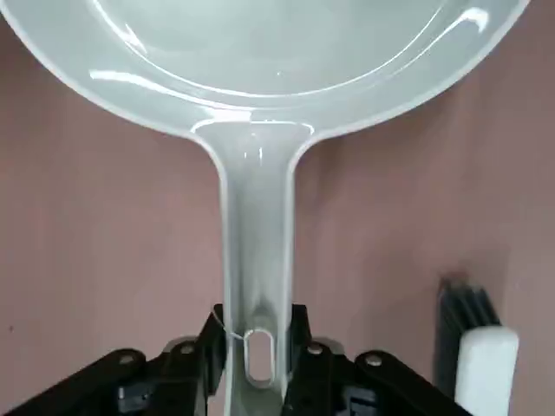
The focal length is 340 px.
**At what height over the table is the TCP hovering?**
0.117 metres

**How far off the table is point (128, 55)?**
0.072 metres

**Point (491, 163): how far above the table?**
0.000 metres

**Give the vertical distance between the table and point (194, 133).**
0.106 metres

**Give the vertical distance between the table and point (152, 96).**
0.087 metres

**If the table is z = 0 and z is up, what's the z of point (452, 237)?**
0.000 metres

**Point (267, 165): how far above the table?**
0.102 metres

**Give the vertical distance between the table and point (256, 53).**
0.062 metres

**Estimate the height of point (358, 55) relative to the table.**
0.065 metres

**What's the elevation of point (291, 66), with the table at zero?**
0.064 metres

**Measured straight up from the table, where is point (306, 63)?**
0.064 metres

